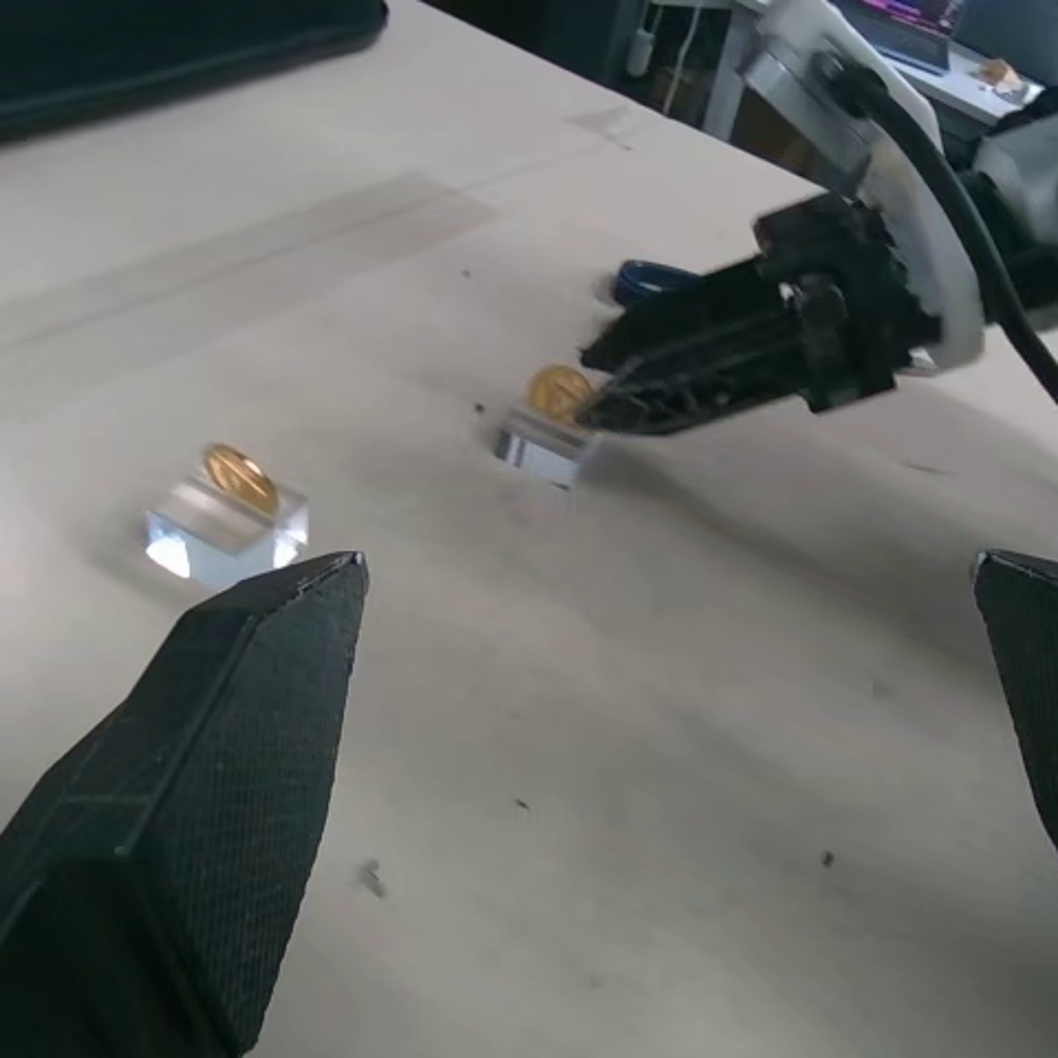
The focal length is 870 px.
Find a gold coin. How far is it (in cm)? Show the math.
Pixel: (241, 479)
Edge pixels: (206, 457), (276, 499)
Size in pixels = sqrt((276 - 206)^2 + (499 - 457)^2) = 82 px
Actual size: about 2.4 cm
Depth = focal length * actual size / size in pixels = 870 * 2.4 / 82 = 25.5 cm
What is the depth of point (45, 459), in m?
0.244
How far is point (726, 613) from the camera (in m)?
0.268
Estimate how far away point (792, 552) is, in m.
0.297
